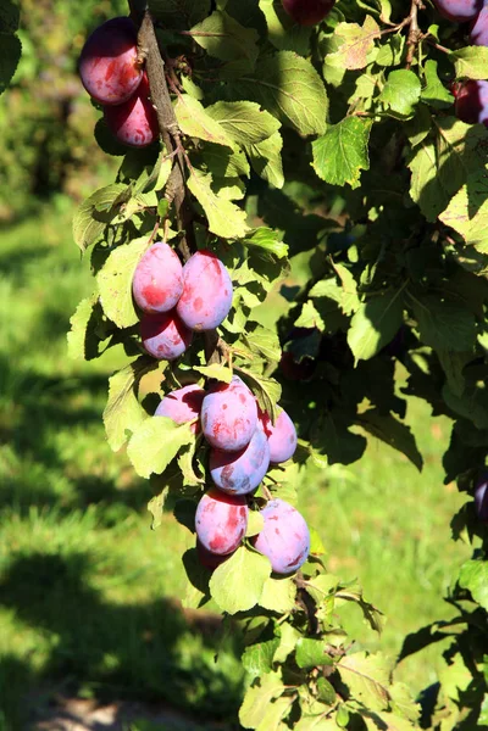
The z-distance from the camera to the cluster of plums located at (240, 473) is 0.799 m.
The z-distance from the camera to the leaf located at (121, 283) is 0.777 m.
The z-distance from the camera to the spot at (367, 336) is 0.965 m.
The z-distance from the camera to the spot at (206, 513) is 0.816 m.
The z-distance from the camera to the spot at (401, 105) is 0.847 m.
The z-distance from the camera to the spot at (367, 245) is 1.011 m.
